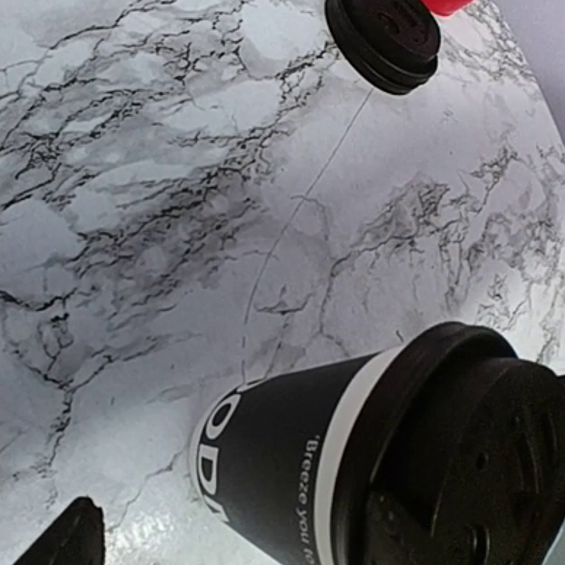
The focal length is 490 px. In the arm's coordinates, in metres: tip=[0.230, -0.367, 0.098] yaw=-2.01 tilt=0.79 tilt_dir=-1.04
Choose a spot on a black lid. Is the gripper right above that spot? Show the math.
Black lid: at (384, 31)
Where the gripper would land: (108, 449)
Gap right in the image ≈ 0.154 m
Gap up in the image ≈ 0.227 m
Image right, in the arm's axes = (cos(yaw), sin(yaw)) = (cos(-2.01), sin(-2.01)) = (-0.425, -0.905)
Image up, in the arm's axes = (-sin(yaw), cos(yaw)) = (0.905, -0.425)
Move = gap right * image right + gap up * image up = 0.154 * (-0.425, -0.905) + 0.227 * (0.905, -0.425) = (0.140, -0.236) m
Goal = tip + move = (0.230, -0.367) + (0.140, -0.236) = (0.370, -0.603) m
Distance to move = sqrt(0.140^2 + (-0.236)^2) = 0.274 m
Lined up (within 0.02 m)? 0.274 >= 0.02, so no
